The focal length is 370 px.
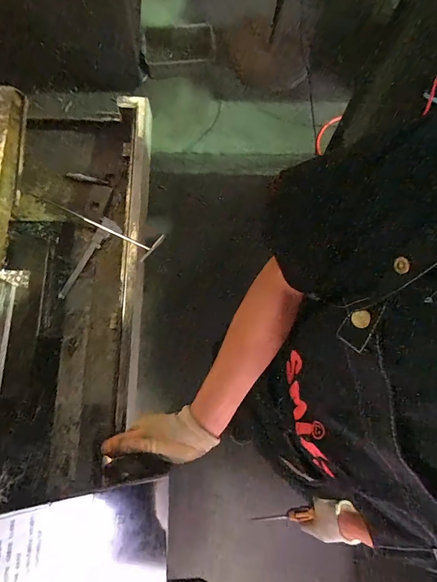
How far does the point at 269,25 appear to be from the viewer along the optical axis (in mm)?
1571

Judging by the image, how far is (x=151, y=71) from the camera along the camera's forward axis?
1719mm

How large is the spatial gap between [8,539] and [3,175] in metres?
0.68

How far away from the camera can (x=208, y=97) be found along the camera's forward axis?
1.76 m

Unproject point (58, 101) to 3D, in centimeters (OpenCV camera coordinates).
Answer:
(-75.0, -88.6, 173.8)

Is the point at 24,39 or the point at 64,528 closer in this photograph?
the point at 64,528

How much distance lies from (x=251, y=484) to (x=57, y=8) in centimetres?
193.9

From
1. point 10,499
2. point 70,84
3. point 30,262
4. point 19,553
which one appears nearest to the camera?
point 19,553

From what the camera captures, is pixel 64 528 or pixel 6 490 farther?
pixel 6 490

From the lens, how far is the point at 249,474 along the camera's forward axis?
151.6cm

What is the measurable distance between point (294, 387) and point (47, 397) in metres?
0.61

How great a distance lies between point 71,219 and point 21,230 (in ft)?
0.43

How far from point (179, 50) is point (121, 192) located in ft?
3.95

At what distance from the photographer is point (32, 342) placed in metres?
0.86

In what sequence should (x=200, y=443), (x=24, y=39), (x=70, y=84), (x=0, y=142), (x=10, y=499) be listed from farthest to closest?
(x=70, y=84)
(x=24, y=39)
(x=0, y=142)
(x=10, y=499)
(x=200, y=443)

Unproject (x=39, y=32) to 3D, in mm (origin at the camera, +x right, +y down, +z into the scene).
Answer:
(-687, -993, 1425)

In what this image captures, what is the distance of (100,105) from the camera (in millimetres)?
1795

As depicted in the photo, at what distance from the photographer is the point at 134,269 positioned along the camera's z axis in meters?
0.82

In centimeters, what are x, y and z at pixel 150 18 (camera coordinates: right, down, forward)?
(-37.2, -148.1, 202.0)

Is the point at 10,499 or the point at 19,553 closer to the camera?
the point at 19,553

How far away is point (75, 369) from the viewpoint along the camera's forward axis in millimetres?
874

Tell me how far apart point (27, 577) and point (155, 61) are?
1913 mm

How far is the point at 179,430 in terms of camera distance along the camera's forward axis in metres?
0.46
